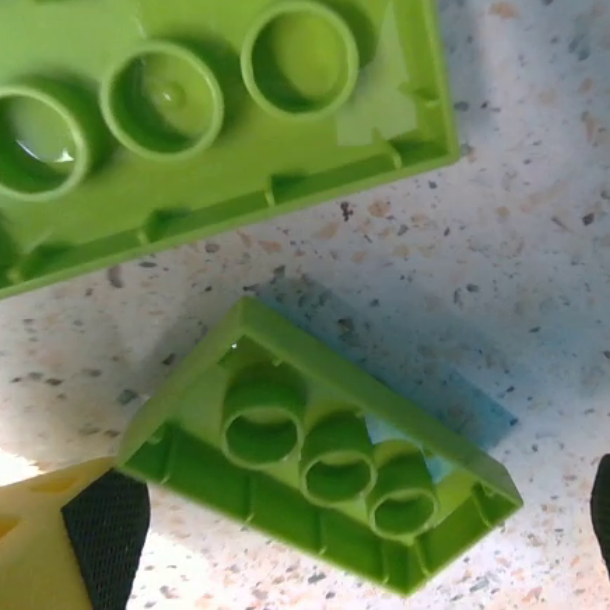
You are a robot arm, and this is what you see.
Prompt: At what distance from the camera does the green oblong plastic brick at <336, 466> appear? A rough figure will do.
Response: 10 cm

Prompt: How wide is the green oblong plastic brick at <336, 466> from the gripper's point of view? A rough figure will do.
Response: 3 cm

